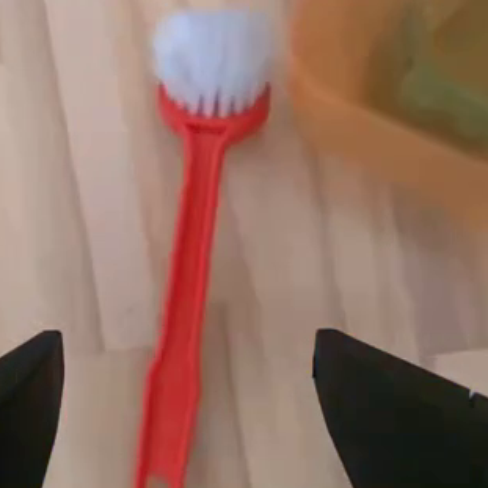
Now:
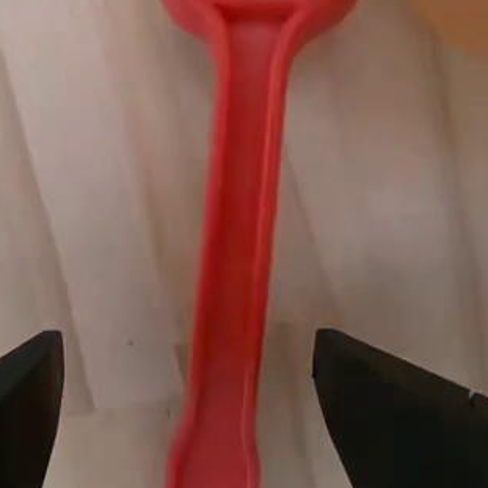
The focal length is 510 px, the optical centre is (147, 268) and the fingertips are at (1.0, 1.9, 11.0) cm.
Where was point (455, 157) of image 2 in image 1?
[325, 217]
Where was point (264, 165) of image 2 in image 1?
[207, 208]
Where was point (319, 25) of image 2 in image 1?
[238, 137]
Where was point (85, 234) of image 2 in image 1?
[108, 240]
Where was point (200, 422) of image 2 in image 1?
[165, 355]
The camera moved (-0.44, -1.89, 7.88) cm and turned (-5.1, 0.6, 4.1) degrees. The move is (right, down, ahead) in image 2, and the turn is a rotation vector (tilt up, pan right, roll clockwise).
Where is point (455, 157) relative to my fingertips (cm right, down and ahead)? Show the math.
In image 1: (325, 217)
Lens distortion: small
Without the rotation = (325, 217) rotated by (5.1, -0.6, -4.1) degrees = (316, 158)
Disparity in x = 316 − 455 = -139 px
Pixels from centre = 316 − 147 = 169 px
Depth = (focal length × move right − pixels from centre × move ahead) / disparity = (510 × (-0.44) − 169 × 7.88) / (-139) = (-224.4 − 1331.72) / (-139) = -1556.12 / (-139) = 11.2 cm
Right of the camera = (x − centre x) × depth / focal length = (455 − 147) × 11.2 / 510 = 6.8 cm
Down from the camera = (y − centre y) × depth / focal length = (157 − 268) × 11.2 / 510 = -2.4 cm
From the fingertips = (right, down, depth) − fingertips = (6.8, -2.4, 11.2) − (1.0, 1.9, 11.0) = (5.8, -4.3, 0.2) cm
Between the fingers? no
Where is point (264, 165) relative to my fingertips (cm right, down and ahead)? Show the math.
In image 1: (207, 208)
Lens distortion: small
Without the rotation = (207, 208) rotated by (5.1, -0.6, -4.1) degrees = (196, 157)
Disparity in x = 196 − 264 = -68 px
Pixels from centre = 196 − 147 = 49 px
Depth = (focal length × move right − pixels from centre × move ahead) / disparity = (510 × (-0.44) − 49 × 7.88) / (-68) = (-224.4 − 386.12) / (-68) = -610.52 / (-68) = 9.0 cm
Right of the camera = (x − centre x) × depth / focal length = (264 − 147) × 9.0 / 510 = 2.1 cm
Down from the camera = (y − centre y) × depth / focal length = (165 − 268) × 9.0 / 510 = -1.8 cm
From the fingertips = (right, down, depth) − fingertips = (2.1, -1.8, 9.0) − (1.0, 1.9, 11.0) = (1.1, -3.7, -2.0) cm
Between the fingers? no
